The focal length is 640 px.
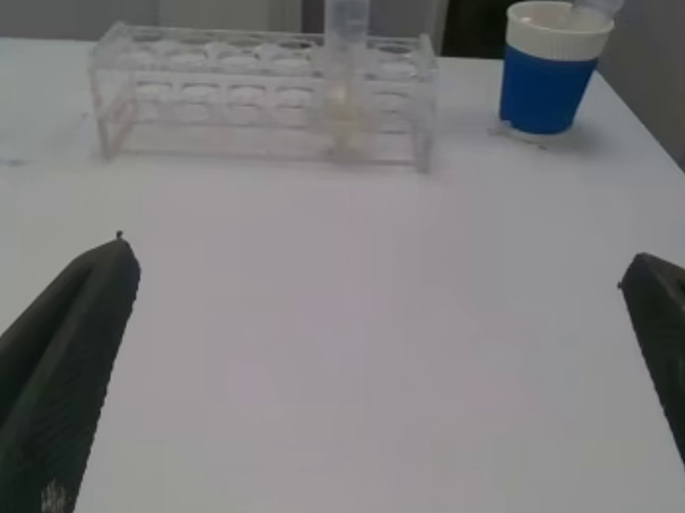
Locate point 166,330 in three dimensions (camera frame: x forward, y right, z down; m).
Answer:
(0.323, -0.090, 0.038)

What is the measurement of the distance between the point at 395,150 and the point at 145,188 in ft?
0.609

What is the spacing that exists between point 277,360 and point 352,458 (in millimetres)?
67

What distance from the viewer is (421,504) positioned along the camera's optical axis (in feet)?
0.817

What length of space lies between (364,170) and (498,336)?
0.601ft

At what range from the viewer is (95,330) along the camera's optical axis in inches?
4.04

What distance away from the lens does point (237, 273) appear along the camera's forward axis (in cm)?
36.4

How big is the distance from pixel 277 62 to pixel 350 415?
0.267m

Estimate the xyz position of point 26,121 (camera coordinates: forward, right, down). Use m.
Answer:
(0.511, -0.253, -0.108)

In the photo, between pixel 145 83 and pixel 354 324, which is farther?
pixel 145 83

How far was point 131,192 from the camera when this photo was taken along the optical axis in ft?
1.411

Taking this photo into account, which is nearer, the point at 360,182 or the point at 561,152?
the point at 360,182

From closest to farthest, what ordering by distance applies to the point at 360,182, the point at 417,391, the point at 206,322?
the point at 417,391
the point at 206,322
the point at 360,182

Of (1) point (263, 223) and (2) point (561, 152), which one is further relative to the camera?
(2) point (561, 152)

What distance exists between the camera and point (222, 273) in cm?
36.4

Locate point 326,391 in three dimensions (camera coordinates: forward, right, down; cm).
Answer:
(29.4, -0.7, 6.3)

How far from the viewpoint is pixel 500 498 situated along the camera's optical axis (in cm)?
25.3

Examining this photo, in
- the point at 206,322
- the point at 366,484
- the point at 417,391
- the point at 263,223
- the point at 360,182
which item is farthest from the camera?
the point at 360,182

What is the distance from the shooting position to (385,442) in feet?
0.895

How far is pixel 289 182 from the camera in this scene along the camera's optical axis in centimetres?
44.9

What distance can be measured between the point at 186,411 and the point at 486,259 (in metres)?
0.200

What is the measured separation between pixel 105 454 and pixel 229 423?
53mm

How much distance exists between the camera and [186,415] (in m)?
0.279
